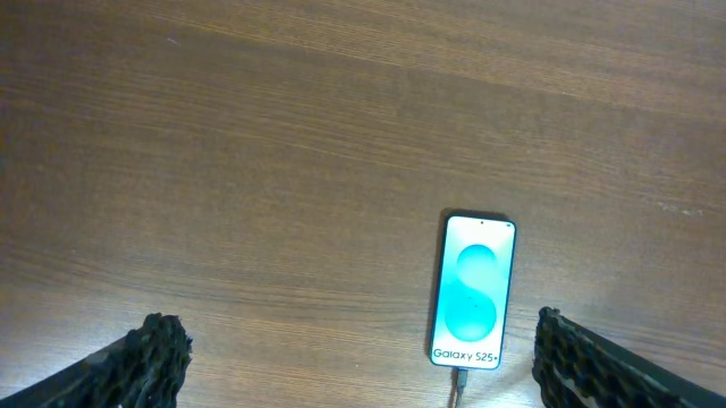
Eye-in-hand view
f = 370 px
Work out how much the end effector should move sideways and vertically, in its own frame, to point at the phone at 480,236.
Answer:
right: 12.1 centimetres, down: 12.5 centimetres
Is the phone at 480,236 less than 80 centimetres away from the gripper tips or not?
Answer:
yes
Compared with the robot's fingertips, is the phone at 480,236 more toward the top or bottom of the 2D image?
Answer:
top
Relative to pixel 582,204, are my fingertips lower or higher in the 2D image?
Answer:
lower
